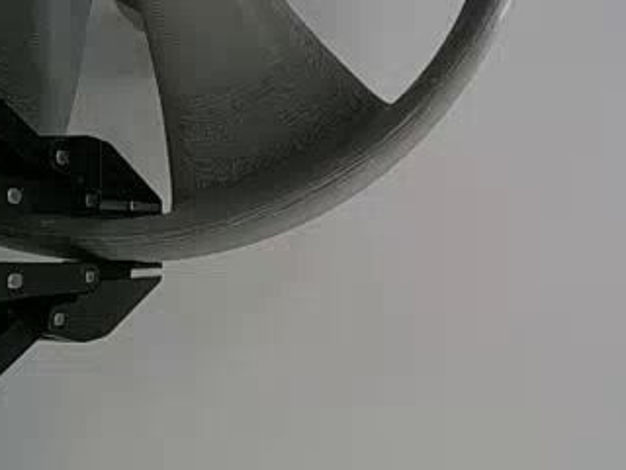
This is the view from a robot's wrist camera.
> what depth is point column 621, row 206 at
0.265 m
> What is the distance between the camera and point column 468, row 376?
0.250 m
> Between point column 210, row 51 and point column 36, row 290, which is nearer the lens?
Point column 36, row 290
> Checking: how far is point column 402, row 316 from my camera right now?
0.253 m
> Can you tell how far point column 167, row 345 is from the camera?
0.247 m
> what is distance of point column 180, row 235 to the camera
0.125 m
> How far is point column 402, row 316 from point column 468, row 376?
0.055 m
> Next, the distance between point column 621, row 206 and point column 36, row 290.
0.314 m
